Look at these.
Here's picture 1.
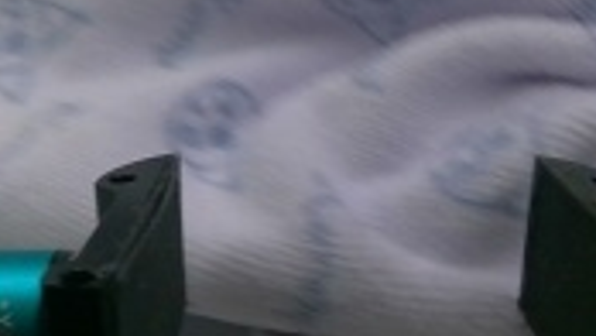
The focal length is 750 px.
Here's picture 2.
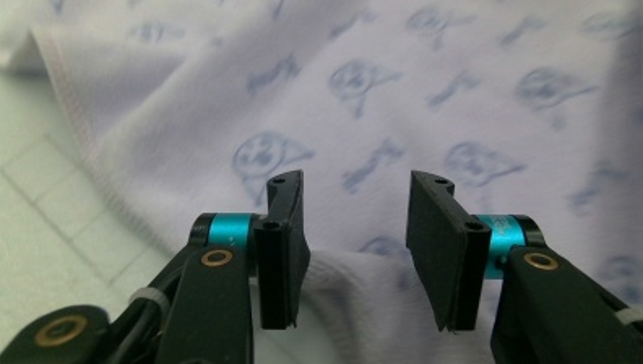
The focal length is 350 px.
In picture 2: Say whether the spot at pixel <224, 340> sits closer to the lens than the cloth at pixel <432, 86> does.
Yes

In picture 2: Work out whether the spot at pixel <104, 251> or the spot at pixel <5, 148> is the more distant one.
spot at pixel <5, 148>

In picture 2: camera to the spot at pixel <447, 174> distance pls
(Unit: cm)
12.9

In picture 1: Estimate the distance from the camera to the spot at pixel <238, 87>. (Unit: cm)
13.4

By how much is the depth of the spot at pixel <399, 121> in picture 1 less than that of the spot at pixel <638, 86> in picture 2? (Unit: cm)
2.8

